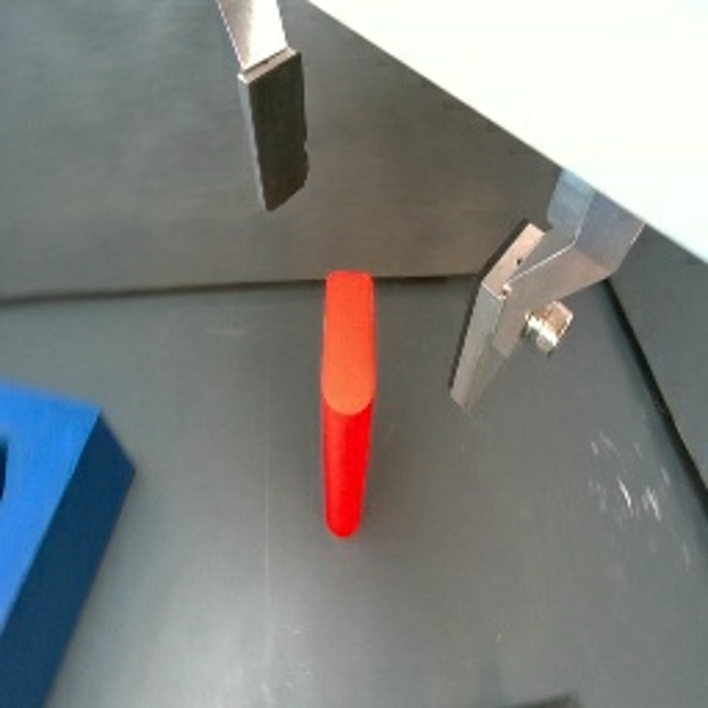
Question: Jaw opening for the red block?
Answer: The red block: about 0.018 metres.

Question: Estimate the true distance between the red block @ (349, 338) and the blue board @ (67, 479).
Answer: It's about 0.138 metres.

